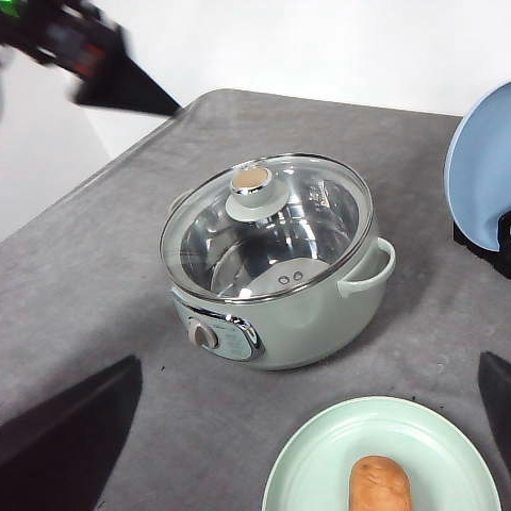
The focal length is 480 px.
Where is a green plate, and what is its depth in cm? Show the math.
Location: (446, 471)
Endpoints: (280, 454), (478, 454)
Span in pixels = 478 - 280 = 198 px
Real span ≈ 17.9 cm
Distance from the camera = focal length × real span / span in pixels = 480 × 17.9 / 198 = 43.4 cm
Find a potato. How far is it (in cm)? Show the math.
Location: (378, 484)
Endpoints: (349, 483), (409, 483)
Span in pixels = 409 - 349 = 60 px
Real span ≈ 5.0 cm
Distance from the camera = focal length × real span / span in pixels = 480 × 5.0 / 60 = 40.0 cm
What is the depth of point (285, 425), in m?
0.503
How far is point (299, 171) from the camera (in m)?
0.599
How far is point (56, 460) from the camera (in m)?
0.082
